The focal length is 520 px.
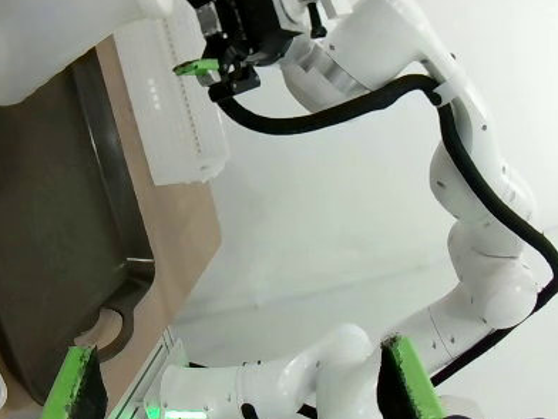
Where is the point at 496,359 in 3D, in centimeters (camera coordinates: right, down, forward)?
(95.6, 65.0, 206.0)

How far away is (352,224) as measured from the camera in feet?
6.070

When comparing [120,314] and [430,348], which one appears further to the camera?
[430,348]

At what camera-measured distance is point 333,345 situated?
3.066ft

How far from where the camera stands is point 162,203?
748mm

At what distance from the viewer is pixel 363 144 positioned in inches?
68.86

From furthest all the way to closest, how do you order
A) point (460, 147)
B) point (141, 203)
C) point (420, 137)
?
point (420, 137) → point (141, 203) → point (460, 147)

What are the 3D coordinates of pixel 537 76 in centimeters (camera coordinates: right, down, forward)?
(93.6, -46.5, 165.5)

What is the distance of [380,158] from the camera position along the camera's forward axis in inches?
69.60

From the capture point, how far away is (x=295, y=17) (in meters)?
0.481

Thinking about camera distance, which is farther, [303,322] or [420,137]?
[303,322]

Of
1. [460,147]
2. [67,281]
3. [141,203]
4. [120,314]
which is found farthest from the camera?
[141,203]

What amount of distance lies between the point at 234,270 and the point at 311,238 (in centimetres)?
30.8

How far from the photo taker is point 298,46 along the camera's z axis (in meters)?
0.546

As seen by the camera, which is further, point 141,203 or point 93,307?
point 141,203

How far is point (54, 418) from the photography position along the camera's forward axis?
0.323ft

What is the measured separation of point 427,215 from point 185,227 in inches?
48.20

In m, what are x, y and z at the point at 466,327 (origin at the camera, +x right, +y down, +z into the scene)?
(0.272, 0.168, 0.700)

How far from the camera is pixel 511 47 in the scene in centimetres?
162.3

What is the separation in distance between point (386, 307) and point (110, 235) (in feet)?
5.170

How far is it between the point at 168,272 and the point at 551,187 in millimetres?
1625

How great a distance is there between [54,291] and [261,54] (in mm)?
303

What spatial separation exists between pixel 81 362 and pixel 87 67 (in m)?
0.487
